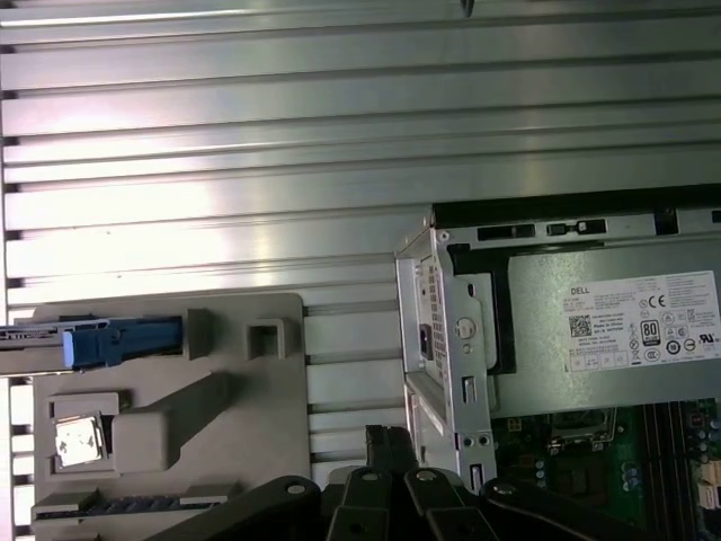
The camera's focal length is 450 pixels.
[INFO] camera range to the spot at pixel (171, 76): 0.374 m.
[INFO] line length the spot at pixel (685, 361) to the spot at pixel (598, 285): 0.056 m.
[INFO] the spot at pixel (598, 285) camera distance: 0.213 m.
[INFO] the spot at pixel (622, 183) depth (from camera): 0.380 m.
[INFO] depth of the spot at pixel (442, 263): 0.200 m.
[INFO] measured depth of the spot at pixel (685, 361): 0.212 m.
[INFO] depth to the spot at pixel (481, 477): 0.191 m.
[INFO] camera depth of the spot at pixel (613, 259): 0.213 m.
